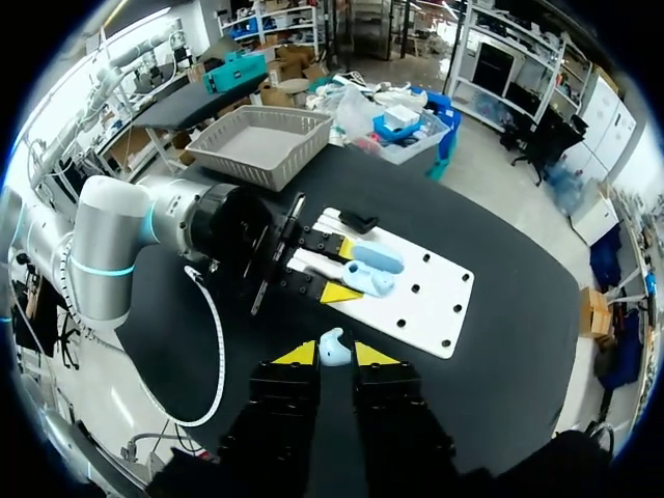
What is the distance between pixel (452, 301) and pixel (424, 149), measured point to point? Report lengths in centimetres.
63.0 centimetres

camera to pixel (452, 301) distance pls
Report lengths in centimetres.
32.0 centimetres

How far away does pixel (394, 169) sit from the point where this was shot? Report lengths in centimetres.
46.6 centimetres

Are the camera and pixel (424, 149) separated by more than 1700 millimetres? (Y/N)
N

